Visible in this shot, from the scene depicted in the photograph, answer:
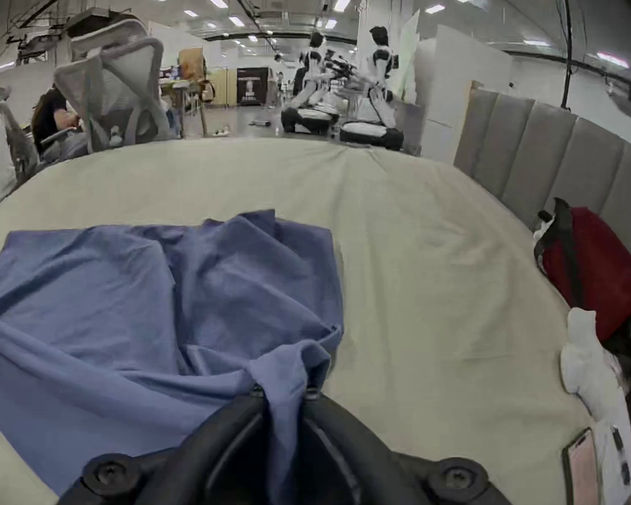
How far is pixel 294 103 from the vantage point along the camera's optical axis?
3.03m

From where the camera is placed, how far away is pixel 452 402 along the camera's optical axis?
157mm

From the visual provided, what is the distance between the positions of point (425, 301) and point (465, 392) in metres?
0.11

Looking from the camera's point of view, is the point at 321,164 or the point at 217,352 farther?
the point at 321,164

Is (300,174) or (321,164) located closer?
(300,174)

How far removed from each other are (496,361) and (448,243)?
204 mm

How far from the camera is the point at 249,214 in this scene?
0.27 m

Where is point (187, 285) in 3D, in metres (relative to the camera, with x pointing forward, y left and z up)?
(0.198, 0.116, -0.029)

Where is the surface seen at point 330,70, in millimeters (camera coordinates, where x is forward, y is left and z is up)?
(2615, -253, 2378)

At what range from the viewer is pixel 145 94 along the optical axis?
71.0 cm

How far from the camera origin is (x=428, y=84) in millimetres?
2137

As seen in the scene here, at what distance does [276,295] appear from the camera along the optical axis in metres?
0.19

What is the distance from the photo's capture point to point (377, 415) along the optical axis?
0.15 meters

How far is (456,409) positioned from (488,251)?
11.70 inches

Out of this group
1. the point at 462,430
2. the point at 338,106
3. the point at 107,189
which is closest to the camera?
the point at 462,430

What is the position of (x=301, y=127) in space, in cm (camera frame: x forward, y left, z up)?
(309.6, 16.2, 174.4)

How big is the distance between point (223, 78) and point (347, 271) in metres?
7.12

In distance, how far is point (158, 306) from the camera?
0.570ft

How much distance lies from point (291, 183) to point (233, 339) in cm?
34.8

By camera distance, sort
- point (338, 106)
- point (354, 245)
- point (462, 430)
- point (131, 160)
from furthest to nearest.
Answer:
1. point (338, 106)
2. point (131, 160)
3. point (354, 245)
4. point (462, 430)

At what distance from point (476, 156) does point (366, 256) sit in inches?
28.57

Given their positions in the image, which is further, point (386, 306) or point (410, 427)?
point (386, 306)

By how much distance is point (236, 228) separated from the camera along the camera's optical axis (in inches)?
9.80
